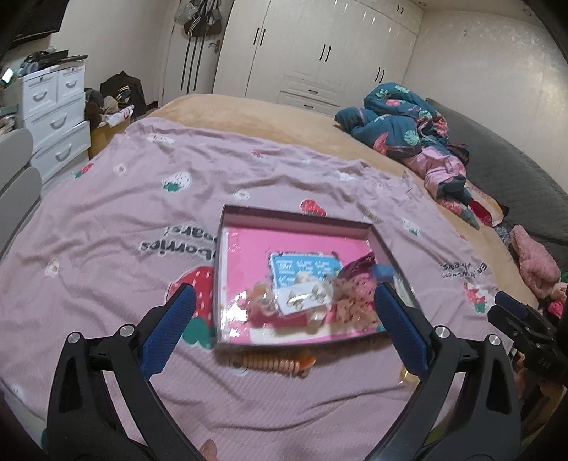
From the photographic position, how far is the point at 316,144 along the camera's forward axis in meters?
0.895

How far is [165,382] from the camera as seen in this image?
0.504 feet

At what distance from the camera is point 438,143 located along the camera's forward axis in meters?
1.031

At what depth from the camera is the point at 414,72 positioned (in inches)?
78.14

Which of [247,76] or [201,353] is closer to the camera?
[201,353]

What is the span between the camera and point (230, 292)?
271 mm

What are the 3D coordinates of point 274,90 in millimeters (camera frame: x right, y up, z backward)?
(-105, 1623, -2258)

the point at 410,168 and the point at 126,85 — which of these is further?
the point at 126,85

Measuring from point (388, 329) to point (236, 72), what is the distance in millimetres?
2742

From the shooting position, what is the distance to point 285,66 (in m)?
2.057

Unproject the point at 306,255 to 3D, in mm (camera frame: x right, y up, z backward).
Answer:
(38, -48, -359)

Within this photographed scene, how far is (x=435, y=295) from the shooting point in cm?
35.4

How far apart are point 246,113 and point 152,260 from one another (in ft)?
3.359

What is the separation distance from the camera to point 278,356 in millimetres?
210

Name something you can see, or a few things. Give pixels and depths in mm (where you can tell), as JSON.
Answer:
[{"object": "white earring card", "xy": [302, 300], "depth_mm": 248}, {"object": "shallow box", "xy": [297, 220], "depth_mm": 393}, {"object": "orange beaded bracelet", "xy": [273, 362]}, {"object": "bedspread", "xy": [117, 220], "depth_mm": 284}, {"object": "blue card", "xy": [305, 268]}]

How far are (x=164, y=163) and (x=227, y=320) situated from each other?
0.389 m

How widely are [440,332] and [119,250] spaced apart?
362 mm

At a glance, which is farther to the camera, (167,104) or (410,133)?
(410,133)
